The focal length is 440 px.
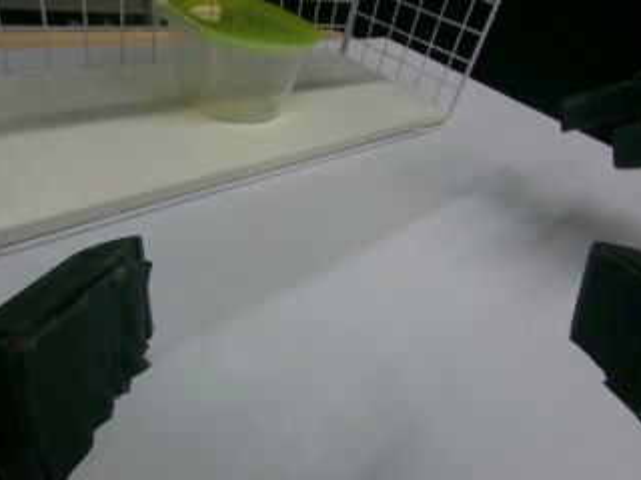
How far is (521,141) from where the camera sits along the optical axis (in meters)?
0.462

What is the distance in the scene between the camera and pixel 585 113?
29.0 cm

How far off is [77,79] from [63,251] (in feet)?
0.523

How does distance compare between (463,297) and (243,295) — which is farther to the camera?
(463,297)

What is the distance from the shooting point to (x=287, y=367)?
0.181 meters

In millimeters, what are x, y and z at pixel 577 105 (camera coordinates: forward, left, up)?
(290, -173, 91)

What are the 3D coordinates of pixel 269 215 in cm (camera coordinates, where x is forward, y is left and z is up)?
(25.8, 3.0, 1.5)

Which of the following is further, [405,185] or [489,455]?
[405,185]

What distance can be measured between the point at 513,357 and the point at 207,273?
158 mm

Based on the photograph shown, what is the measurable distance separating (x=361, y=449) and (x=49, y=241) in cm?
16.6

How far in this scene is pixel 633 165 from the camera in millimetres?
232

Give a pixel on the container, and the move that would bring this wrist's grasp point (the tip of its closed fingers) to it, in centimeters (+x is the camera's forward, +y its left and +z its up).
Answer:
(231, 69), offset (16.5, 6.7, 11.7)

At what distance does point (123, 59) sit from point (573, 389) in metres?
0.366

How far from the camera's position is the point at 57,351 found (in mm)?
61

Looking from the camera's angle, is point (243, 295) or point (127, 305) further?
point (243, 295)

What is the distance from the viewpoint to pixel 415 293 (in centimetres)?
23.6

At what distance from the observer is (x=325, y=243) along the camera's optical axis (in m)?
0.250

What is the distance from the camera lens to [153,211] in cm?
23.4
